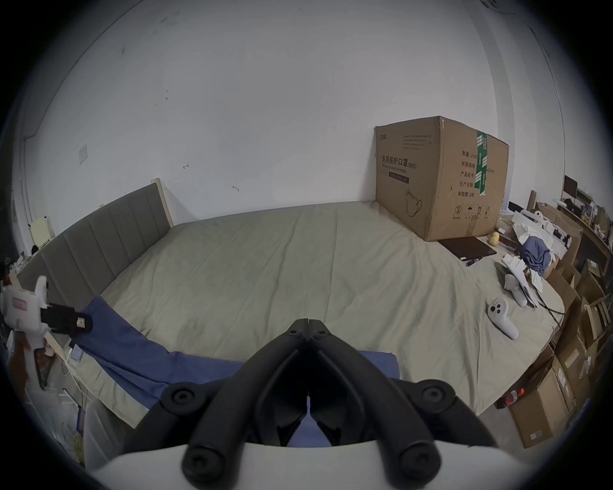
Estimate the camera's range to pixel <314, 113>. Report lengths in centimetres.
89.1
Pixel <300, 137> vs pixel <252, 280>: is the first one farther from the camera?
Yes.
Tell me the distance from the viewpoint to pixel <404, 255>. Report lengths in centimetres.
56.8
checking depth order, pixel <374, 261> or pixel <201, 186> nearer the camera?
pixel <374, 261>
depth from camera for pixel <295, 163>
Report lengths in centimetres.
104.0
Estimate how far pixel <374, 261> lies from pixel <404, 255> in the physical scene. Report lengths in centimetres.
12.1
